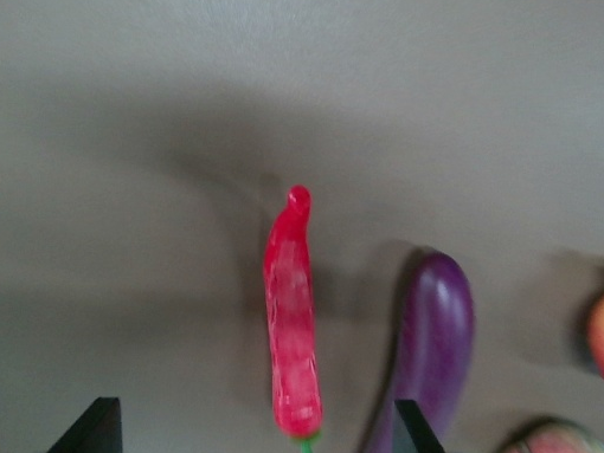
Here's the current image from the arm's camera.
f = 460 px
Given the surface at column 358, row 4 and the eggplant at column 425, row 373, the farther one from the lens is the eggplant at column 425, row 373.
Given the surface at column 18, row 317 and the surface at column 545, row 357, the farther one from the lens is the surface at column 545, row 357.
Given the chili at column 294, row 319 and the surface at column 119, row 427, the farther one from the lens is the chili at column 294, row 319.
